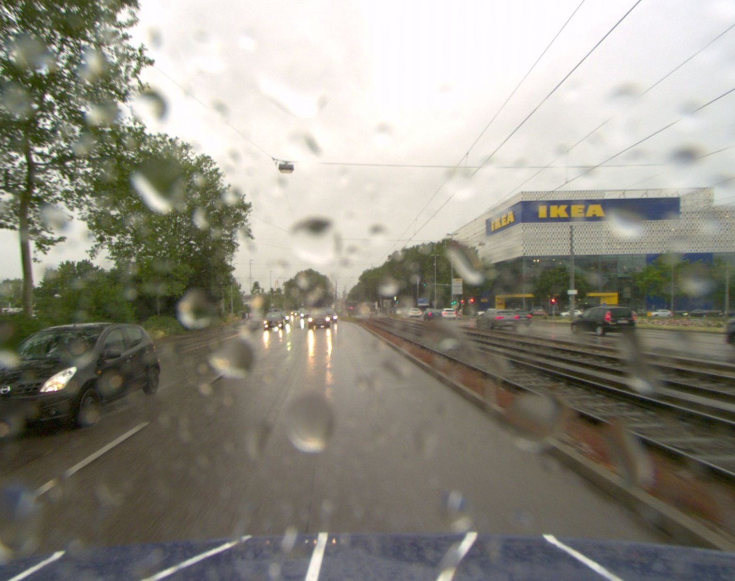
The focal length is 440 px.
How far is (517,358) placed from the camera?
46.5ft

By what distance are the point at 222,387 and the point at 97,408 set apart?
3.45m

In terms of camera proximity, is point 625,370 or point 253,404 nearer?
point 253,404

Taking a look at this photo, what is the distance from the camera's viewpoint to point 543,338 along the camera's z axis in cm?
2086

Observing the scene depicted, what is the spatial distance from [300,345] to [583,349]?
11.1 meters

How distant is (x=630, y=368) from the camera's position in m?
12.6

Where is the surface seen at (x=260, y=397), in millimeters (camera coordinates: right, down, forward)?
(-2098, 2064, 8204)

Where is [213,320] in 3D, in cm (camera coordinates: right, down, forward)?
(-1550, 293, 4194)

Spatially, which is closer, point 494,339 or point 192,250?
point 494,339

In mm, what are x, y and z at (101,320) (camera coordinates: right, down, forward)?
(-12531, 1390, 19316)

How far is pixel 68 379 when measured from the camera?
561 centimetres

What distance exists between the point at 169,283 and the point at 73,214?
26.5 feet

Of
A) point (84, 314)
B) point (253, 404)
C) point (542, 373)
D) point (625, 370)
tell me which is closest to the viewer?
point (253, 404)

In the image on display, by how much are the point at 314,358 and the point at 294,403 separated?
6.39 meters

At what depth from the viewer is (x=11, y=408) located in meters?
5.08

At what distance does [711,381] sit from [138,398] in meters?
11.7

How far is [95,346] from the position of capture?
6911 mm

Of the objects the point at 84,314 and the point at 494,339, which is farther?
the point at 494,339

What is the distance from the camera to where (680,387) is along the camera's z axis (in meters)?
9.96

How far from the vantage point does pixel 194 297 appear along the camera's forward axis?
3370cm

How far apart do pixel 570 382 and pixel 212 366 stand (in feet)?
32.3

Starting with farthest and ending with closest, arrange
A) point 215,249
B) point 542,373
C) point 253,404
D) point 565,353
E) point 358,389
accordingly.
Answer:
point 215,249
point 565,353
point 542,373
point 358,389
point 253,404

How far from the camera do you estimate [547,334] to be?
2479 cm
